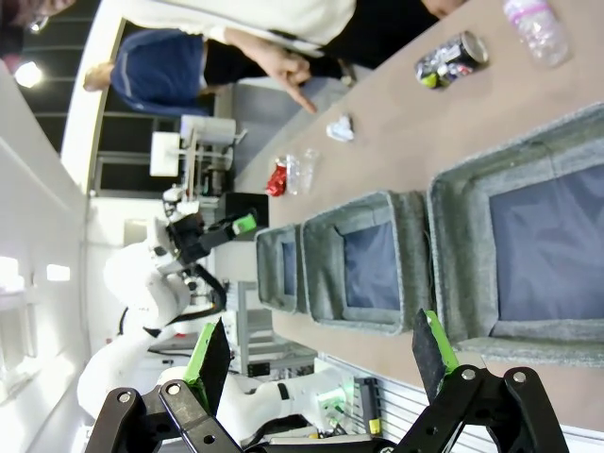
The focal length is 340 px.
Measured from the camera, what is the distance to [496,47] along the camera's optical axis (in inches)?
14.64

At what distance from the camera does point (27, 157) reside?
246.6 centimetres

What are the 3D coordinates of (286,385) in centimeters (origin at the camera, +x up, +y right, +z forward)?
(-43.9, -3.8, 93.9)

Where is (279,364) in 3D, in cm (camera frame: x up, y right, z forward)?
(-88.6, -13.3, 223.6)

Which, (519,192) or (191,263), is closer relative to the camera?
(519,192)

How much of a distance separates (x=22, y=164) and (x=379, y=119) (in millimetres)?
3178

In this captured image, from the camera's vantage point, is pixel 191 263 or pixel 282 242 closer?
pixel 191 263

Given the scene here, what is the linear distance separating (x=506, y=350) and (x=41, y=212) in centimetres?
399.1

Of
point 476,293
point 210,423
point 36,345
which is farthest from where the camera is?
point 36,345

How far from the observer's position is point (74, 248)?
14.068ft

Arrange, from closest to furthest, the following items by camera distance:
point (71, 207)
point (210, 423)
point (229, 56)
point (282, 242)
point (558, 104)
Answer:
point (210, 423), point (558, 104), point (282, 242), point (229, 56), point (71, 207)

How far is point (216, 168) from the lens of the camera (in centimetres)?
475.2

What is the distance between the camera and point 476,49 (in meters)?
0.38

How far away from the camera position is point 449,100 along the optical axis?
0.47 meters

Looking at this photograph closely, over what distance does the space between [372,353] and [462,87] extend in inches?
19.83

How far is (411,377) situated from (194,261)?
18.15 inches

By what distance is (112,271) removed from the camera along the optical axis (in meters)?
0.63

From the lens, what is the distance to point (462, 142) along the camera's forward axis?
45.0cm

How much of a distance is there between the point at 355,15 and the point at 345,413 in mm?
1027

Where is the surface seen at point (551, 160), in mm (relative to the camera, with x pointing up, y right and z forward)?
(83, 285, 309)

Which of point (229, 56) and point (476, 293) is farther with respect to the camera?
point (229, 56)

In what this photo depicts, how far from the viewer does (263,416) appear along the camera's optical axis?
33.37 inches

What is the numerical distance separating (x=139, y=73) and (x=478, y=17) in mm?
2064
